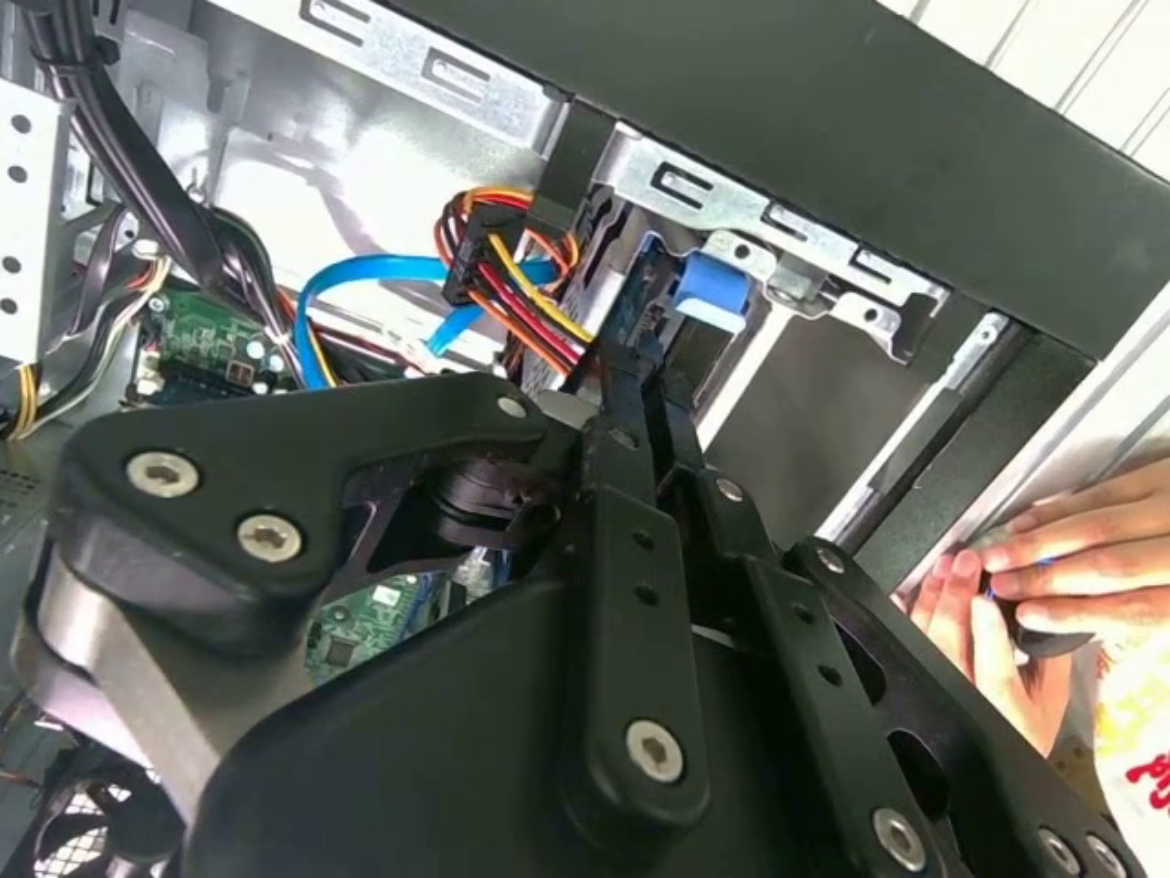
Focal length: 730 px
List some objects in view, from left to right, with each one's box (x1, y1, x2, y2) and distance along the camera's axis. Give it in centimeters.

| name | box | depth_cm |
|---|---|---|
| black cable bundle | [22, 0, 225, 289] | 15.1 |
| black computer fan | [35, 744, 183, 878] | 35.1 |
| black cable bundle | [38, 293, 139, 421] | 30.1 |
| black cable bundle | [68, 205, 126, 337] | 23.1 |
| green circuit board | [128, 291, 294, 406] | 31.5 |
| black cable bundle | [212, 209, 305, 386] | 24.0 |
| green circuit board | [305, 576, 428, 684] | 41.0 |
| multicolored power cable | [435, 188, 592, 375] | 16.8 |

